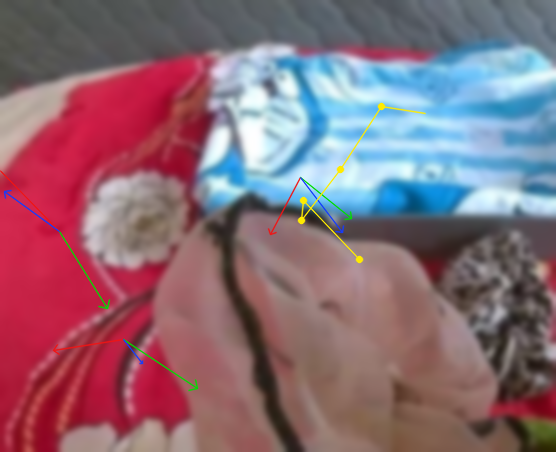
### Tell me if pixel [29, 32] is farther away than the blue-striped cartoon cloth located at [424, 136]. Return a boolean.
true

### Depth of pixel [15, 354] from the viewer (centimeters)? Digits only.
24.1

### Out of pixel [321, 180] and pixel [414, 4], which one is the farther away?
pixel [414, 4]

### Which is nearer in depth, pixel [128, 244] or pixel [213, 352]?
pixel [213, 352]

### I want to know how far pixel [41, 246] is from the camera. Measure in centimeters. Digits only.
30.9

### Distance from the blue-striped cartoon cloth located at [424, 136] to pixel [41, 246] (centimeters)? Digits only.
31.3

